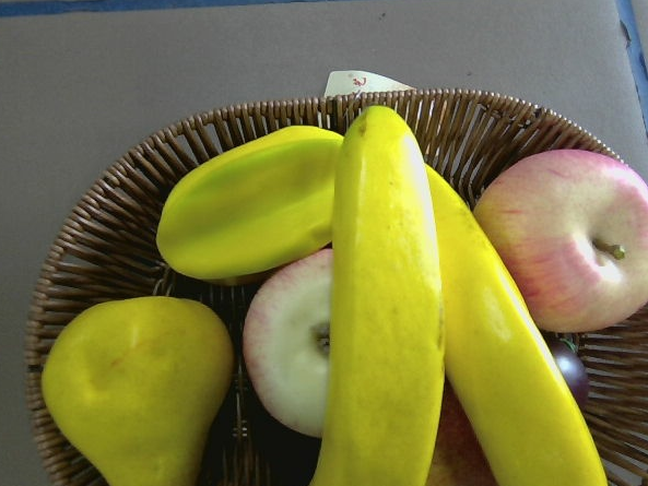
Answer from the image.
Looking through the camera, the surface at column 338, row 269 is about 177 millimetres away.
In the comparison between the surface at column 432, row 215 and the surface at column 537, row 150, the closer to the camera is the surface at column 432, row 215.
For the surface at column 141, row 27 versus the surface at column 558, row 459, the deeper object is the surface at column 141, row 27.
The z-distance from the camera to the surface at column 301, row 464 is 250 millimetres.
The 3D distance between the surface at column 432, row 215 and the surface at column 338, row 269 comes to 39 millimetres.
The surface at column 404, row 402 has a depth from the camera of 161 millimetres.
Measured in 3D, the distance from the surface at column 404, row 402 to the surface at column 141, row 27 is 265 millimetres.
